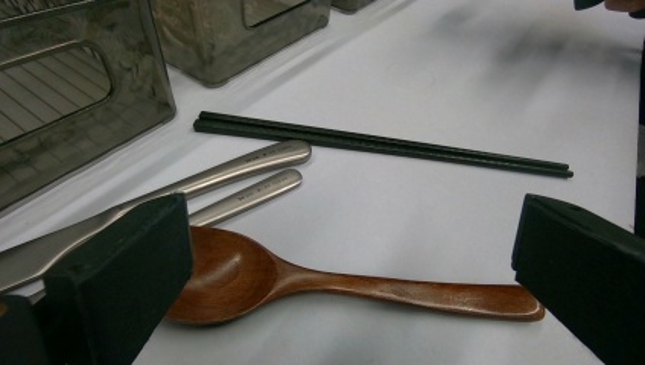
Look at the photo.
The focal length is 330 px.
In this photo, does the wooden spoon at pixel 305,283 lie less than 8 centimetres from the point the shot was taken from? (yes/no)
no
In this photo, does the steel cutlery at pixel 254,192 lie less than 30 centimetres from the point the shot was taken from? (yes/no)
yes
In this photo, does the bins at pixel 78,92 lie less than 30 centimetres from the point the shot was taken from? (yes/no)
yes
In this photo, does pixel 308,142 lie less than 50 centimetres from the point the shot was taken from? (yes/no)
yes
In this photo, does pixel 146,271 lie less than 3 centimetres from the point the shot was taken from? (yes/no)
no
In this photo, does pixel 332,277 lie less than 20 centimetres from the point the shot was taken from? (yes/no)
yes
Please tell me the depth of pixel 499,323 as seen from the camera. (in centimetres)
14.6
